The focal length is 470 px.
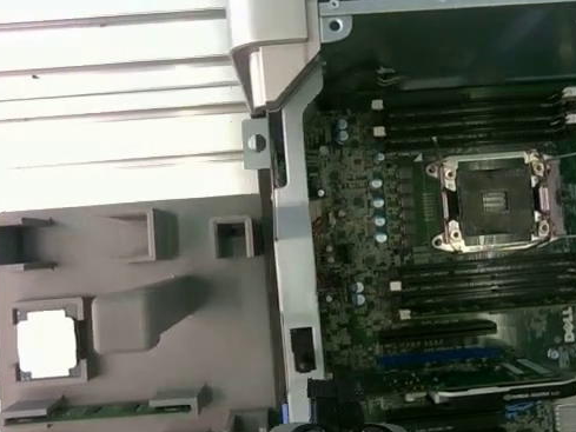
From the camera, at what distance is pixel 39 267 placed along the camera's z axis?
1.162ft

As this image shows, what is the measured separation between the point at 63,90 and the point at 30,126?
0.040 metres

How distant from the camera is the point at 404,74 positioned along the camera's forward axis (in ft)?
1.097

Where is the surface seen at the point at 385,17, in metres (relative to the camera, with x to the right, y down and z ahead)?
(0.046, -0.094, 0.219)

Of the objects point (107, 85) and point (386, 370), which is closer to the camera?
point (386, 370)

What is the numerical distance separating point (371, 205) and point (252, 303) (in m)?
0.120

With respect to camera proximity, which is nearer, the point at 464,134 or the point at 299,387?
the point at 299,387

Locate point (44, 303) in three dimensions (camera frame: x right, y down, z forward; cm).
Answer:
(-18.5, 6.6, 35.8)

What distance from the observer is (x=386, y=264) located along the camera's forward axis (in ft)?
1.171

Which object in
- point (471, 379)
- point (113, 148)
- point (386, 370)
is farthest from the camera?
point (113, 148)

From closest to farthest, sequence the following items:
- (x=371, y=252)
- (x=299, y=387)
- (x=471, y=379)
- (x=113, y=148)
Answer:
(x=299, y=387), (x=471, y=379), (x=371, y=252), (x=113, y=148)

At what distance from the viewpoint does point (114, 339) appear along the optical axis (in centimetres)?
23.0

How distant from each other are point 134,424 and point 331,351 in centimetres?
16.4

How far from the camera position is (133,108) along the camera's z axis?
15.09 inches

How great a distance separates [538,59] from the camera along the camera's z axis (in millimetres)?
315

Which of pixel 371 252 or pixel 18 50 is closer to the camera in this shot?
pixel 371 252

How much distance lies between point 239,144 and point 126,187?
97mm

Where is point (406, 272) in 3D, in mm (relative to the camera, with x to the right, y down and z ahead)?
(91, 43, 352)

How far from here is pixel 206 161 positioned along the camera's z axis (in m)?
0.379

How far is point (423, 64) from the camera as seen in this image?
0.312m

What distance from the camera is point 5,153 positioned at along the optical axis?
38.3cm

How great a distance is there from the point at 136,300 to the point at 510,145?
296 mm

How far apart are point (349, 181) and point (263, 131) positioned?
0.147 metres
